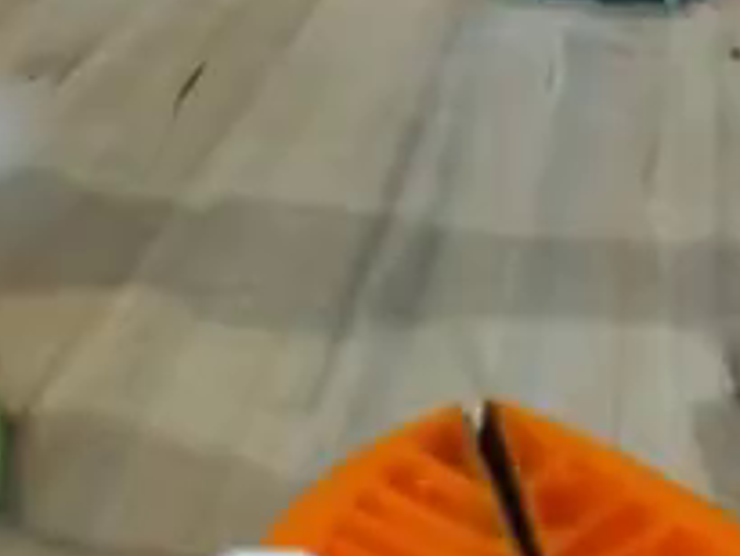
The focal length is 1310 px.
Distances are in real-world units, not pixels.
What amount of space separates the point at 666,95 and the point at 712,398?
0.275 metres

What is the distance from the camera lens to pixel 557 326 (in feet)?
1.745

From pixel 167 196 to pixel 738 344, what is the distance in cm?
24.0

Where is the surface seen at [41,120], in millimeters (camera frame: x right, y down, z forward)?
(-155, -75, 613)

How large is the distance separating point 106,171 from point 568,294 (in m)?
0.206

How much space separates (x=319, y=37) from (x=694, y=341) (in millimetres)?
302

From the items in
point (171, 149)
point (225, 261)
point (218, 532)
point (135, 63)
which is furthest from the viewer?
point (135, 63)

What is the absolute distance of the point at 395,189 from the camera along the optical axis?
60.7cm

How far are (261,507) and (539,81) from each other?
0.384m

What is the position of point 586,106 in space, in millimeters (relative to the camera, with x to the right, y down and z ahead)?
(109, -87, 715)

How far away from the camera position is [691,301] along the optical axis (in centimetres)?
56.4

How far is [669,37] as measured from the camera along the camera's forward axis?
32.16 inches

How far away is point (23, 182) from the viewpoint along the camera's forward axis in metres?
0.562

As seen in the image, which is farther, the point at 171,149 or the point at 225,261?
the point at 171,149

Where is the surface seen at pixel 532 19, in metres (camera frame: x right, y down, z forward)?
(0.092, -0.149, 0.811)

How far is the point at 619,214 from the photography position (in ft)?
2.031

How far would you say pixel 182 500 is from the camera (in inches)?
16.18

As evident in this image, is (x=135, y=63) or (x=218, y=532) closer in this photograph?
(x=218, y=532)

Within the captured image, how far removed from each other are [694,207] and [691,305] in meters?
0.089

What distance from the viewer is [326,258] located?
0.549m

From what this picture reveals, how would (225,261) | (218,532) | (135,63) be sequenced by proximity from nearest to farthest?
1. (218,532)
2. (225,261)
3. (135,63)

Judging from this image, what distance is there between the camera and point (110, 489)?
40.8 centimetres
